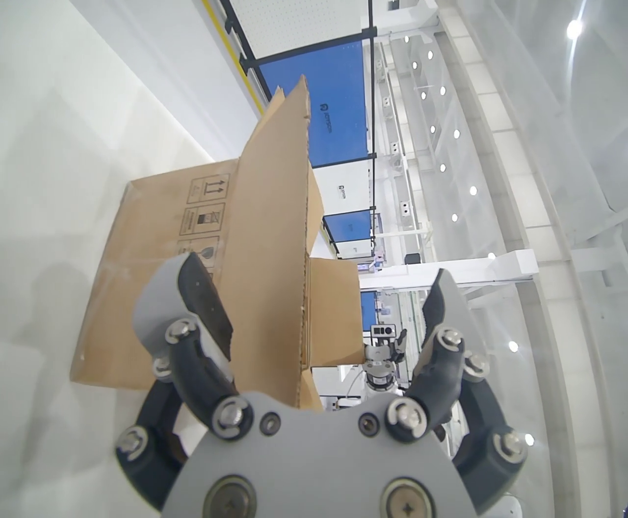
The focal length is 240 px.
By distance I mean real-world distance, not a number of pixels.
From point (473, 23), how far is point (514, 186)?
13.302 feet

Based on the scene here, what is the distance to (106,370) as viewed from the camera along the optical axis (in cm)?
21.0

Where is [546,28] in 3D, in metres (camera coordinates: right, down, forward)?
(3.698, -3.782, 3.177)

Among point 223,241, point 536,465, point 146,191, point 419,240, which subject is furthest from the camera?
point 419,240

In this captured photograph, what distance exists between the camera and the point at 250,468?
0.168 ft

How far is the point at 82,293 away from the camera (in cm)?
23.3

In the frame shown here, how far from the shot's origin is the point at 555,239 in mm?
3804

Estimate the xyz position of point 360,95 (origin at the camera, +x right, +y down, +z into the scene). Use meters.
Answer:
(0.391, -1.597, 2.239)

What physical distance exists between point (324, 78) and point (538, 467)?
715.5cm

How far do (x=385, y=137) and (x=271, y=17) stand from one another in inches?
213.00

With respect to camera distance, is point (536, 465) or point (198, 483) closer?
point (198, 483)

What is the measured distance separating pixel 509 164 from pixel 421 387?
5710 millimetres

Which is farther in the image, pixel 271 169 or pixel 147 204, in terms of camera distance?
pixel 147 204

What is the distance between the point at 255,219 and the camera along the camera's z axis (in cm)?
18.7

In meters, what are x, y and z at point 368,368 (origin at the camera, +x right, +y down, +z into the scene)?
(0.109, 0.245, 0.520)

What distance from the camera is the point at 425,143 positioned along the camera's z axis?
6.65 meters

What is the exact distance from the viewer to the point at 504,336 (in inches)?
186.20

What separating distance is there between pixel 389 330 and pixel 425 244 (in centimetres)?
643.9

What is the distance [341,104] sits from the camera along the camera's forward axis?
2332 millimetres

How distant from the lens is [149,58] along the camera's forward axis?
1.03m

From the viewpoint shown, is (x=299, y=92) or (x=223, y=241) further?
(x=223, y=241)

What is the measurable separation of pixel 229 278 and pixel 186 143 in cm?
33.9

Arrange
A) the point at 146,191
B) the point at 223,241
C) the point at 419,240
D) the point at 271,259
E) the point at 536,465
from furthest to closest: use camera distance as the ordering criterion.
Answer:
the point at 419,240
the point at 536,465
the point at 146,191
the point at 223,241
the point at 271,259
